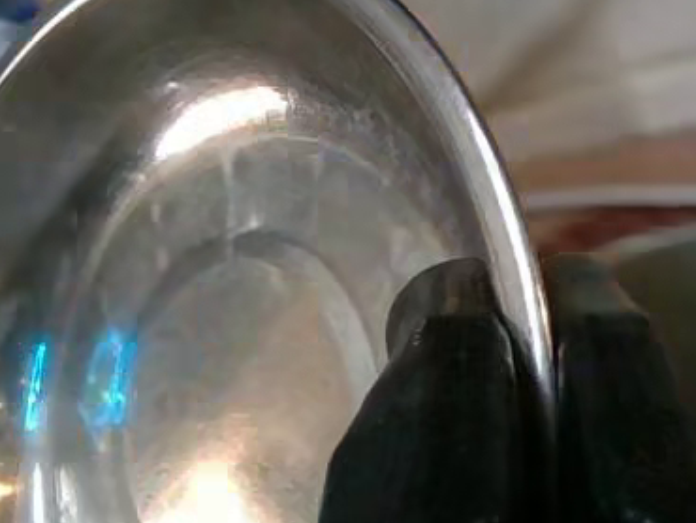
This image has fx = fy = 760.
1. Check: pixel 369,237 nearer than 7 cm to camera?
Nope
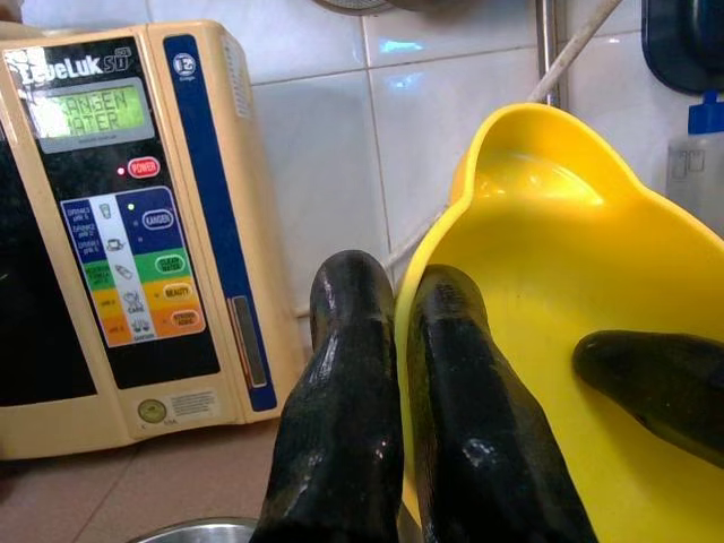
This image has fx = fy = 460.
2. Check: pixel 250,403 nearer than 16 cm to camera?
Nope
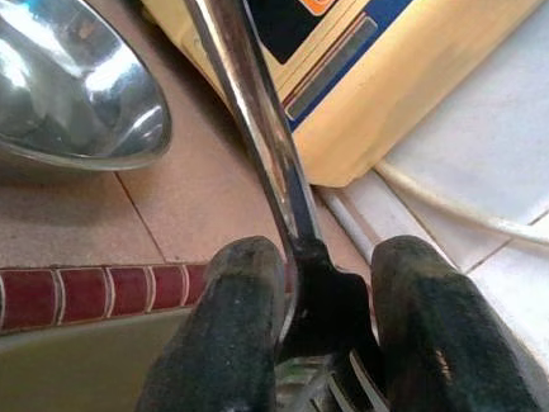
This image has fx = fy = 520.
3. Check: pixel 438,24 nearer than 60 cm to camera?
Yep
